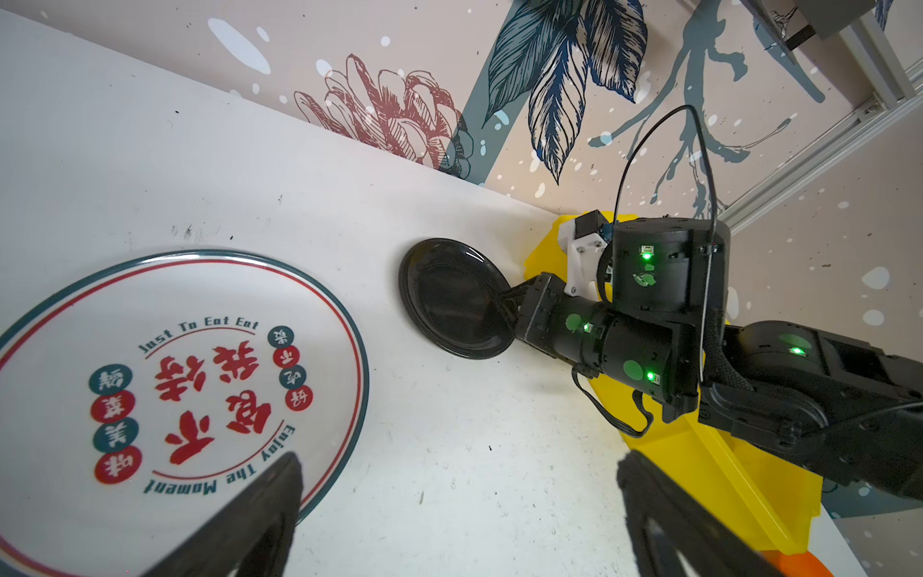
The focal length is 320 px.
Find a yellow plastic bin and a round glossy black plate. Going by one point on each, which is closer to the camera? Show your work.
Yellow plastic bin: at (764, 521), depth ≈ 29.1 cm
Round glossy black plate: at (450, 283), depth ≈ 38.0 cm
Depths: 29.1 < 38.0
Closer to the camera: yellow plastic bin
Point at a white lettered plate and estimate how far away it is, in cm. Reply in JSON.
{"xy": [190, 365], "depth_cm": 22.1}
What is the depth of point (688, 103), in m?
0.53
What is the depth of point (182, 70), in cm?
38.2
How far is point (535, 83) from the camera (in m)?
0.47
